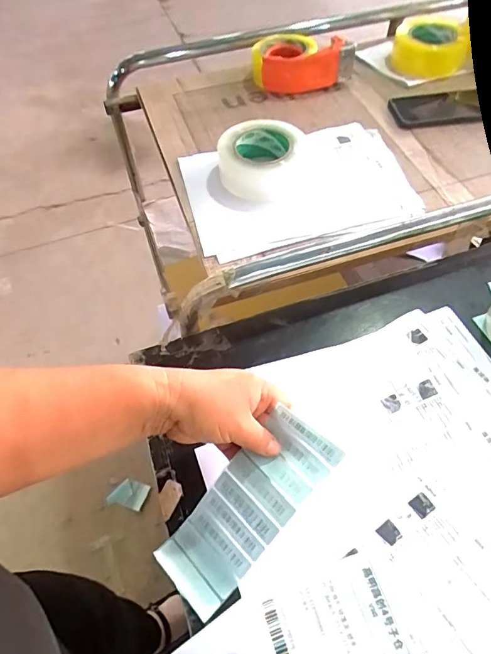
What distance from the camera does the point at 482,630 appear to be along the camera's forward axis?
1.158 ft

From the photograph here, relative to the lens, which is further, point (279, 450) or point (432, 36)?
point (432, 36)

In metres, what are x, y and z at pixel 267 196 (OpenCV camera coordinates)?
(0.031, -0.185, 0.611)

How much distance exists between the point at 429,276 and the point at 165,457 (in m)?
0.406

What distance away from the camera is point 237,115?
0.757 m

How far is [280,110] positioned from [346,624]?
0.735 meters

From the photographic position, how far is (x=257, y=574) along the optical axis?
0.372m

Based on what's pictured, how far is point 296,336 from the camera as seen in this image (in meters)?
0.531

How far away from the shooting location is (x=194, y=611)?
370 millimetres

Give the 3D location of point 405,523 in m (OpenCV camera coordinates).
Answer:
(0.149, 0.183, 0.403)

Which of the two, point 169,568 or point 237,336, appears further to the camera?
point 237,336

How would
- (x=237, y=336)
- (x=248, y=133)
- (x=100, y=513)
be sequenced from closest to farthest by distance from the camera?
(x=237, y=336) → (x=248, y=133) → (x=100, y=513)

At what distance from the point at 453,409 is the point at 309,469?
0.633ft

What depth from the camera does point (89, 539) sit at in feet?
4.013

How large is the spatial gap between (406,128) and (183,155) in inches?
14.22

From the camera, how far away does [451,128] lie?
2.291 ft

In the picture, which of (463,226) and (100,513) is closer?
(463,226)

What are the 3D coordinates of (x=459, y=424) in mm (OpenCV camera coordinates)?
(225, 102, 451)

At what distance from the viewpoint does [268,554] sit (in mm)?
368

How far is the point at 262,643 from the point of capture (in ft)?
1.178

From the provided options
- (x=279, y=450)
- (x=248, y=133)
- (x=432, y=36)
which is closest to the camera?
(x=279, y=450)

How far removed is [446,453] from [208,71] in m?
0.775

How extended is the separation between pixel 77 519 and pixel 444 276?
1.192 meters
